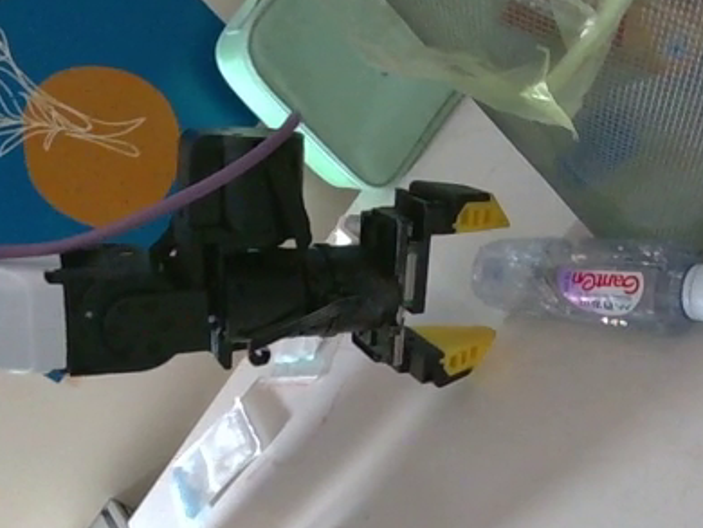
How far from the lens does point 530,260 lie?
0.479m

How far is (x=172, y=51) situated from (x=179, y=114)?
0.064m

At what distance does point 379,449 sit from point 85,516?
0.417 meters

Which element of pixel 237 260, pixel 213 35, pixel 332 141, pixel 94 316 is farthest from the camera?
pixel 213 35

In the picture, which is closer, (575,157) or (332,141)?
(575,157)

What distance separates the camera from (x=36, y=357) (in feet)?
1.170

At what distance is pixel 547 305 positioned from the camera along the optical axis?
464 millimetres

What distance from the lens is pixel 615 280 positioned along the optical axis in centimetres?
41.3

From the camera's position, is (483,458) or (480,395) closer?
(483,458)

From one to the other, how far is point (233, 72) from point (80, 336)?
16.68 inches

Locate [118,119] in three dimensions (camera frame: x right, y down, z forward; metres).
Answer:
(-0.239, -0.147, 0.747)

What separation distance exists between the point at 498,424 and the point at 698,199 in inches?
7.37

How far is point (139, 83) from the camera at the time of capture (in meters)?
0.755

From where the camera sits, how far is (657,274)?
0.397 meters

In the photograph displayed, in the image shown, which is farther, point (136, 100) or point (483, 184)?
point (136, 100)

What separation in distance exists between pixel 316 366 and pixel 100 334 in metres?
0.318

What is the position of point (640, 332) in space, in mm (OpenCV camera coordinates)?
(181, 43, 435)

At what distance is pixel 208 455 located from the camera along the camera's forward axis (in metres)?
0.691

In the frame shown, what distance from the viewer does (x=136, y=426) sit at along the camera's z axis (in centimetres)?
78.6

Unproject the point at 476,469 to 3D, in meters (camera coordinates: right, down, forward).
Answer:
(0.083, 0.135, 0.454)

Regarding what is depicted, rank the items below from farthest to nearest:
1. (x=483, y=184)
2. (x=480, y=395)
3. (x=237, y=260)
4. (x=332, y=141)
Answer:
(x=332, y=141)
(x=483, y=184)
(x=480, y=395)
(x=237, y=260)

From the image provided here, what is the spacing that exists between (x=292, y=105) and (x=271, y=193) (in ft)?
1.104

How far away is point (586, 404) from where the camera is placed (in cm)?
42.9
